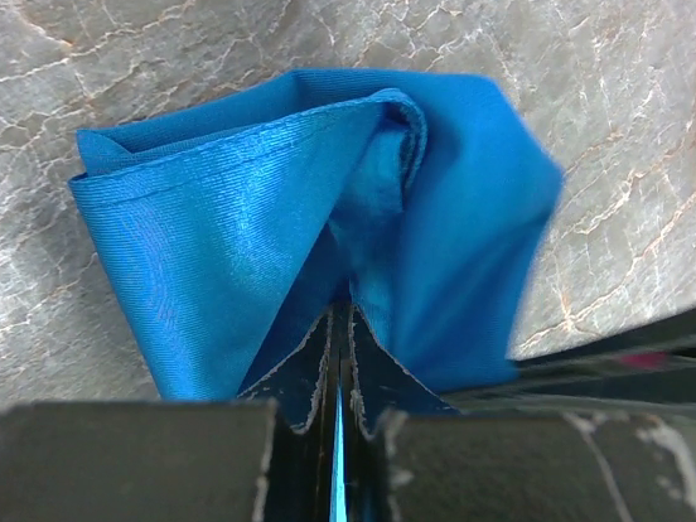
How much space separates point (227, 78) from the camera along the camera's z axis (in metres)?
0.124

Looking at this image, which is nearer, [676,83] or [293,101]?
[293,101]

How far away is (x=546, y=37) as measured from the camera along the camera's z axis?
0.175m

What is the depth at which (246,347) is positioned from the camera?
0.117m

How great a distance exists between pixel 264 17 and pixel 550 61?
10.9cm

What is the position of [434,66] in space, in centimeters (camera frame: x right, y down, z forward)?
(2.7, -6.1, 15.4)

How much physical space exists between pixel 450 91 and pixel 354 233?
1.70 inches

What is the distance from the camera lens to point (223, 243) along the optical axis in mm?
106

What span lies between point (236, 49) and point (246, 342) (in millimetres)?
73

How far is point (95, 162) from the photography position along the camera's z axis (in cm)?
10.4

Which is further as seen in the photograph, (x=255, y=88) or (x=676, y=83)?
(x=676, y=83)

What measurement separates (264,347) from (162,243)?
4.0 cm

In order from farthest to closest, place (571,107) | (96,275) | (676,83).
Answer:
(676,83), (571,107), (96,275)

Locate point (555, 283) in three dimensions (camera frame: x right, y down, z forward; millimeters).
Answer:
(88, 9, 210)

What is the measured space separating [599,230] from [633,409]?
0.477ft

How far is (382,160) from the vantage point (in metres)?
0.123

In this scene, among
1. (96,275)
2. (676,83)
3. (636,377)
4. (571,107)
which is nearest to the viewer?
(636,377)

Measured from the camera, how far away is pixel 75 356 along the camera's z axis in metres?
0.122

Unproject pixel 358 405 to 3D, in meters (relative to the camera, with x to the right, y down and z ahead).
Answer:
(0.002, 0.023, 0.078)

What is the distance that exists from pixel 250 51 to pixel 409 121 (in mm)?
45

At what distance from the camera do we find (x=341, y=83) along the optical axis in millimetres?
124

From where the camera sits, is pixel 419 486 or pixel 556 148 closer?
pixel 419 486

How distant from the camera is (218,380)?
0.379ft
